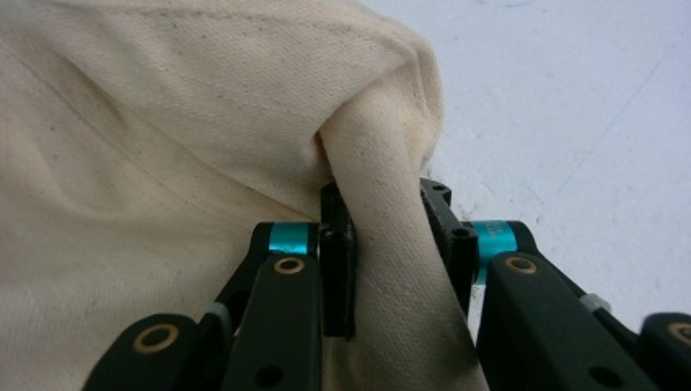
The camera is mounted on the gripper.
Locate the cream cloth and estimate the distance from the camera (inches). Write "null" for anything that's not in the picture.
(163, 163), 3.6 inches
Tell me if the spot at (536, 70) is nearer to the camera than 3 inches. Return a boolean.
False
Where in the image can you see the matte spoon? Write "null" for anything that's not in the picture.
null
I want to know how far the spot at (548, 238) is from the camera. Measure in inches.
Roughly 5.7 inches.
